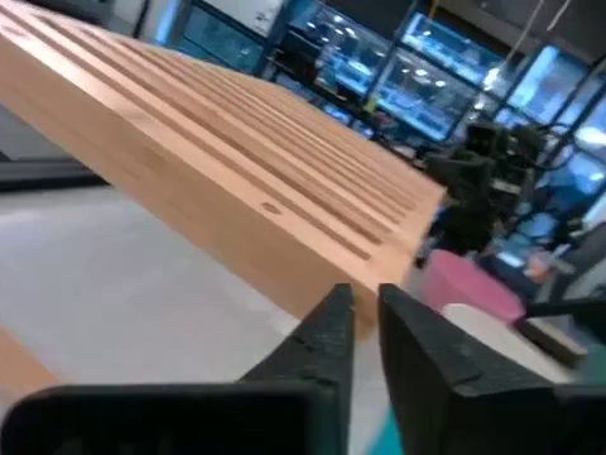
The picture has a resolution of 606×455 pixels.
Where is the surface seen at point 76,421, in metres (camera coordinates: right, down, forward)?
(-0.020, 0.017, 0.037)

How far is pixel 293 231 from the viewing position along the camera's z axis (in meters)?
0.152

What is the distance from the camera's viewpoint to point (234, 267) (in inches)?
6.41

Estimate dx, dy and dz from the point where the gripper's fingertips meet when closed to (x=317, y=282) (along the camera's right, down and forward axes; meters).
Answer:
(-0.011, 0.000, 0.041)

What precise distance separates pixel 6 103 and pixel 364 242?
168 mm

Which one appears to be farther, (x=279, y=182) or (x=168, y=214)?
(x=279, y=182)

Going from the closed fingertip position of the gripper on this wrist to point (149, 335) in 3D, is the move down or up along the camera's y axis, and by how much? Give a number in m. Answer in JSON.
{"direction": "down", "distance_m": 0.061}

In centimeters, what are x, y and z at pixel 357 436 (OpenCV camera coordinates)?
(4.4, 16.7, 32.1)

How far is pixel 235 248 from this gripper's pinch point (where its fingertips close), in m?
0.068

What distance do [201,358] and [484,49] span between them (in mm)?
4151

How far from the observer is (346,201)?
0.221m

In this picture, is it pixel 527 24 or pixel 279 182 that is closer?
pixel 279 182

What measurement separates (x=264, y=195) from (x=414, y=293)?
533 mm

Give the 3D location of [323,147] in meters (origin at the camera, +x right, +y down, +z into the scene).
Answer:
(0.016, -0.061, 0.314)

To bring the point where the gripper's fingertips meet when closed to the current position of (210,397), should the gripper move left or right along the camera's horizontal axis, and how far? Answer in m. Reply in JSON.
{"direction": "left", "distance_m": 0.025}

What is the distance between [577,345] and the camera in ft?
2.539

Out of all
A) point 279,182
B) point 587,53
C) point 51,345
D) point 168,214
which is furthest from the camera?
point 587,53

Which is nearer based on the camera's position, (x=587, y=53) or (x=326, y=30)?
(x=587, y=53)

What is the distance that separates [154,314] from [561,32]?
4238 millimetres

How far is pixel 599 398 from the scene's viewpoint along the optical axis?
33mm

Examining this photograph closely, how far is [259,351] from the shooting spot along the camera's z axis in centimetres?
35.7

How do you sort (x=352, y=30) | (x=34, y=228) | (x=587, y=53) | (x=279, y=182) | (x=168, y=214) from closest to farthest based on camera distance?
(x=168, y=214) → (x=279, y=182) → (x=34, y=228) → (x=587, y=53) → (x=352, y=30)

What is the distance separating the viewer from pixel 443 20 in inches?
147.16

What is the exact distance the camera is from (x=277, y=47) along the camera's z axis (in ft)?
14.195

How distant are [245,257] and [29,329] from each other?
193 mm

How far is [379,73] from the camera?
4.036 meters

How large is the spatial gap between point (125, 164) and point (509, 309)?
0.562 meters
